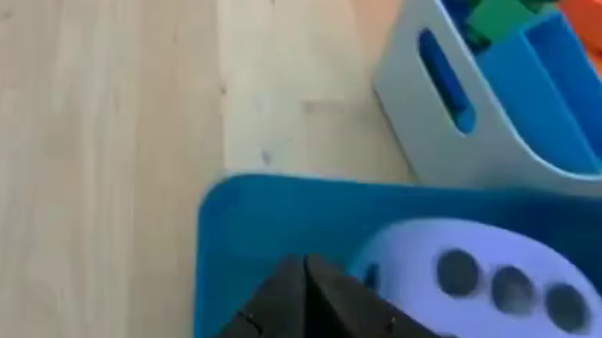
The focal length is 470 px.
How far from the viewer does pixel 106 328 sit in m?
0.182

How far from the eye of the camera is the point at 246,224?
188 millimetres

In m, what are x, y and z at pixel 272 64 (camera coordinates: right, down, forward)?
(-0.017, -0.060, 0.270)

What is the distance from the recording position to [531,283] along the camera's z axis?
0.151 metres

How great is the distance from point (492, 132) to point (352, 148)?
76 millimetres

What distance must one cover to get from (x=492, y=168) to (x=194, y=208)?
13.2 cm

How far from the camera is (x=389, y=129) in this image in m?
0.269

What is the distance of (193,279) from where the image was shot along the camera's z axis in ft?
0.658

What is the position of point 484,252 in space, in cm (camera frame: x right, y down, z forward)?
(5.7, 2.7, 15.3)

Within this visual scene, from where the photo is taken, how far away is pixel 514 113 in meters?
0.200

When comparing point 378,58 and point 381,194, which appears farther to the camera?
point 378,58

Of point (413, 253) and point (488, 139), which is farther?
point (488, 139)

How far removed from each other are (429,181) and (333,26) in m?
0.115

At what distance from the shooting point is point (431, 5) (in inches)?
8.45

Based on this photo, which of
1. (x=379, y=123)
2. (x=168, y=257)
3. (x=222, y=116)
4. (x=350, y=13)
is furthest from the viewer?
(x=350, y=13)

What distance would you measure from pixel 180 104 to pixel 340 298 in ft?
0.610

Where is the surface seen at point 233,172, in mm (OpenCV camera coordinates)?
(-34, 2, 231)

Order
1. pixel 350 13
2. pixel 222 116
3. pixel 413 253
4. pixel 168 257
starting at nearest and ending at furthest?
1. pixel 413 253
2. pixel 168 257
3. pixel 222 116
4. pixel 350 13

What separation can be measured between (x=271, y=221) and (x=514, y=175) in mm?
99

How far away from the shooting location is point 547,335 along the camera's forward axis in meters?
0.142

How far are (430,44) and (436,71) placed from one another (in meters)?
0.013

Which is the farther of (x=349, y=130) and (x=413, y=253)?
(x=349, y=130)

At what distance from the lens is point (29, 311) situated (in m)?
0.177
